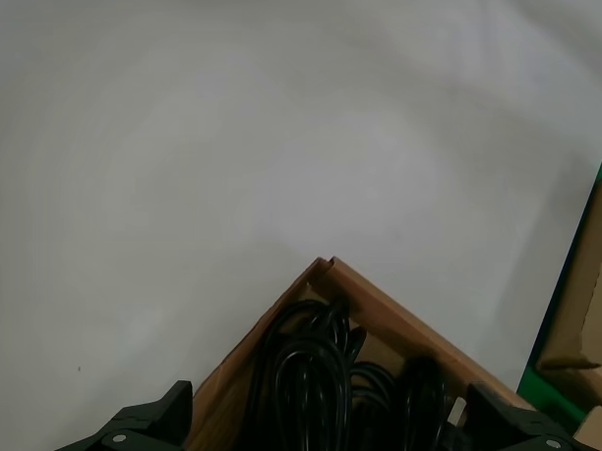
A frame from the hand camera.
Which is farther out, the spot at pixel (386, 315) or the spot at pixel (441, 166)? spot at pixel (441, 166)
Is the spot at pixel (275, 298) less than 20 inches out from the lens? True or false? True.
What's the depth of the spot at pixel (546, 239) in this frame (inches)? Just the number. 14.2
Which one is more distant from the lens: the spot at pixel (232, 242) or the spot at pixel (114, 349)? spot at pixel (232, 242)
